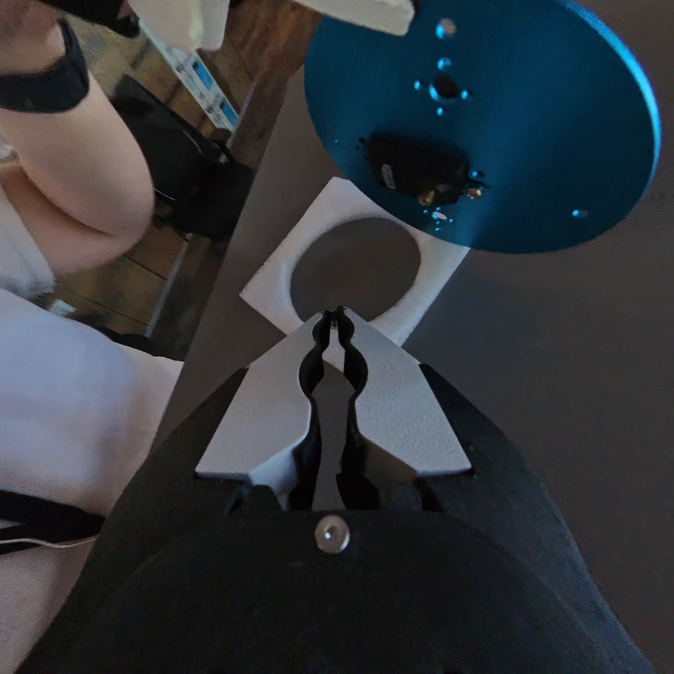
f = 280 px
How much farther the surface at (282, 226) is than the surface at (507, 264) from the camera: 9 cm.
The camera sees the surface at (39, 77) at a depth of 14 cm.
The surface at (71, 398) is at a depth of 24 cm.
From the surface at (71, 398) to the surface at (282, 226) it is 23 cm.
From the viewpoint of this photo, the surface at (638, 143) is 6 cm away.
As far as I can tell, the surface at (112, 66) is 199 cm from the camera.
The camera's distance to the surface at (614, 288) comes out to 13 cm.
